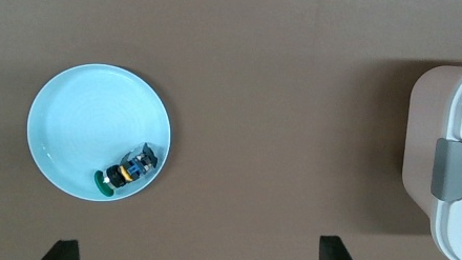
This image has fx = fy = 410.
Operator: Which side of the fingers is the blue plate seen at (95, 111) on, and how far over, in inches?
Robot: left: 7 inches
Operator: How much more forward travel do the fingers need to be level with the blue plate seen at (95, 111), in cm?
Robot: 38 centimetres
